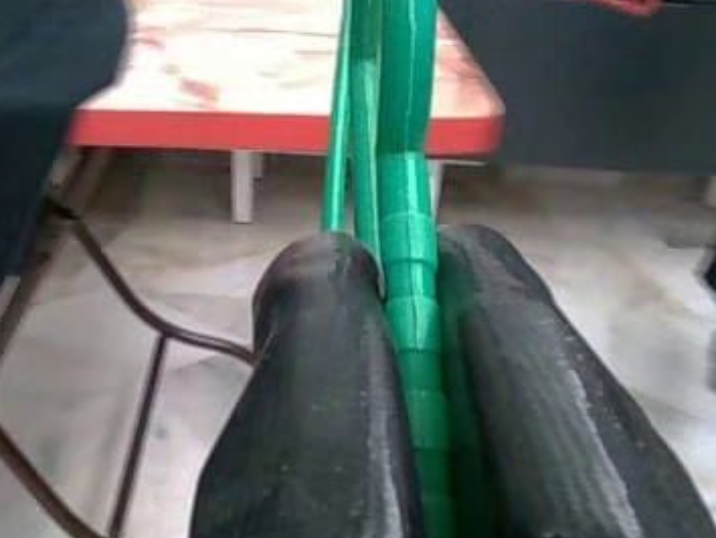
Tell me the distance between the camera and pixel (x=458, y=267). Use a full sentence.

By my estimate, pixel (x=458, y=267) is 3.4 in from the camera.

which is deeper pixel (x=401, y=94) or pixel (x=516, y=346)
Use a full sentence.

Given pixel (x=401, y=94) and pixel (x=516, y=346), the farther one from the lens is pixel (x=401, y=94).

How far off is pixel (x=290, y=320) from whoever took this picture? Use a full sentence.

Pixel (x=290, y=320) appears at a camera distance of 3.0 in.

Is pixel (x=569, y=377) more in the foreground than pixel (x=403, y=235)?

Yes

